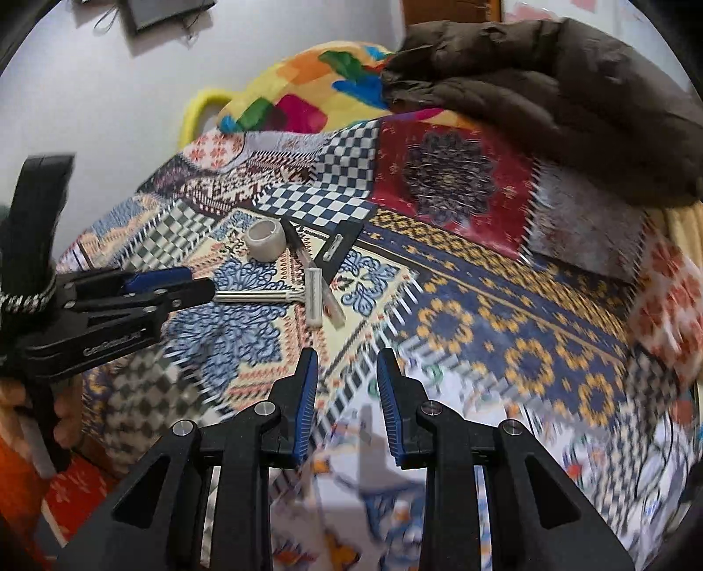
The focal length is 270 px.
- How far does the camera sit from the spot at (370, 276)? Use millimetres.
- 218mm.
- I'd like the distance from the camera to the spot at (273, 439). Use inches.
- 2.5in.
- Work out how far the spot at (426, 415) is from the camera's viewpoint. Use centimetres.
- 7.3cm.
